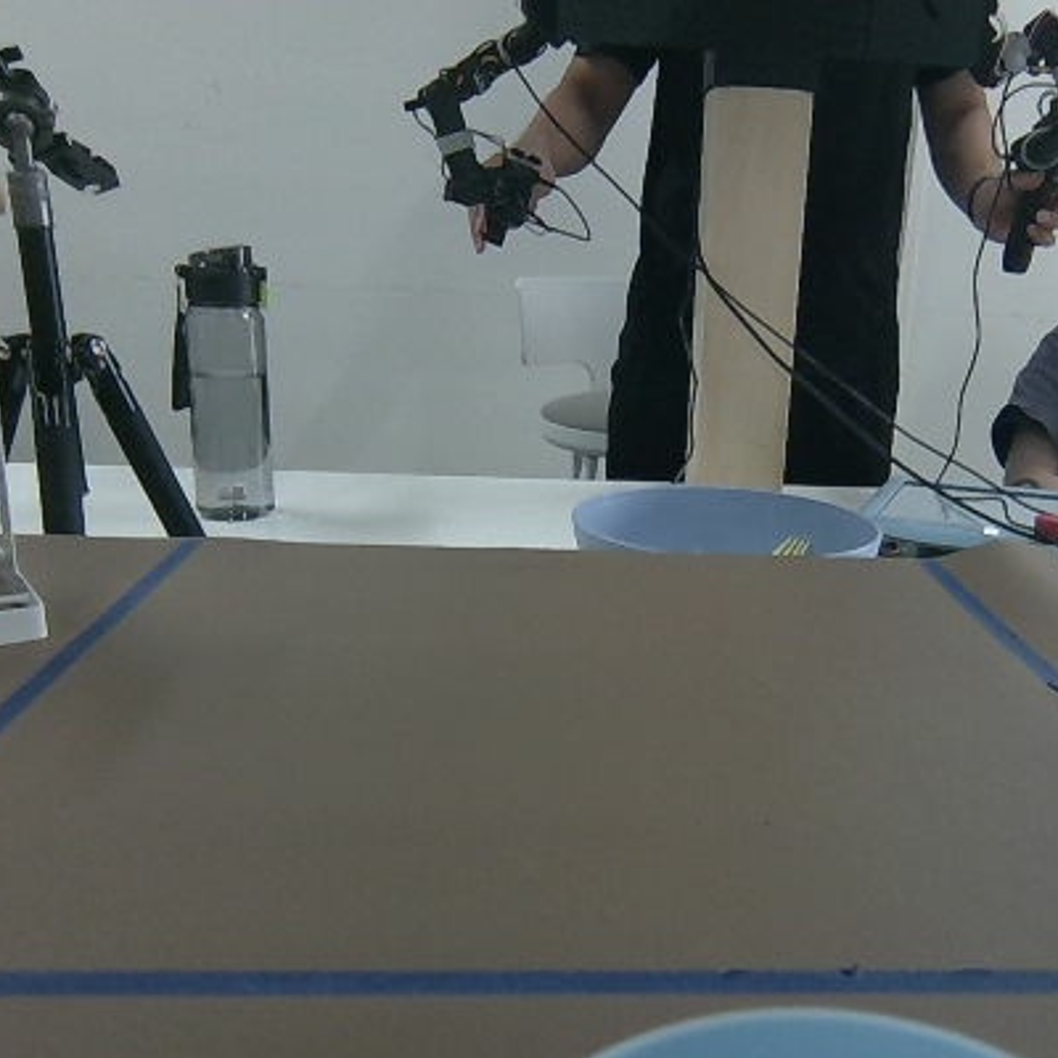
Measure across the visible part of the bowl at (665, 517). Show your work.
Real span ≈ 19.6 cm
Edges: (575, 514), (879, 529)
Apparent span = √((879 - 575)² + (529 - 514)²) = 304 px
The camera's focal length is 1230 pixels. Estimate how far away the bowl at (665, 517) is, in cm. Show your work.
Depth = focal length × real span / apparent span = 1230 × 19.6 / 304 = 79.3 cm
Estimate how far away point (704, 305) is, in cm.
119.9
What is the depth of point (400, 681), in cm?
48.3
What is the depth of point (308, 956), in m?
0.31
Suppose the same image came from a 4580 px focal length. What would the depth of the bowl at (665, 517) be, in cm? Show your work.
Depth = focal length × real span / apparent span = 4580 × 19.6 / 304 = 295.3 cm
